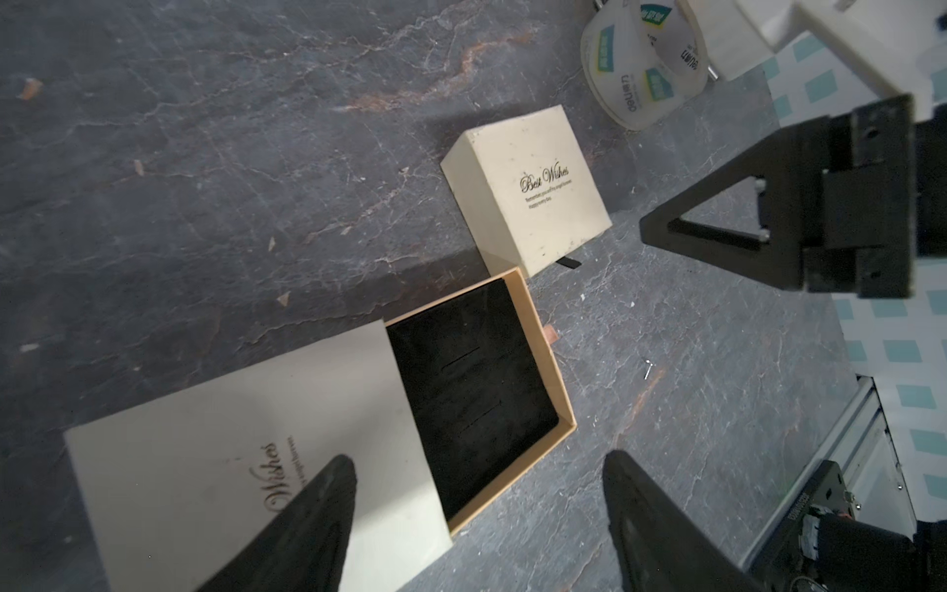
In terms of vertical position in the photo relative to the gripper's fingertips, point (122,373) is further up.
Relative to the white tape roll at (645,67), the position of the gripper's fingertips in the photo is lower.
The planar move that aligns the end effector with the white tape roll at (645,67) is 12.8 centimetres right and 11.4 centimetres up.
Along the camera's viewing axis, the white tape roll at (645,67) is 25.2 centimetres out.
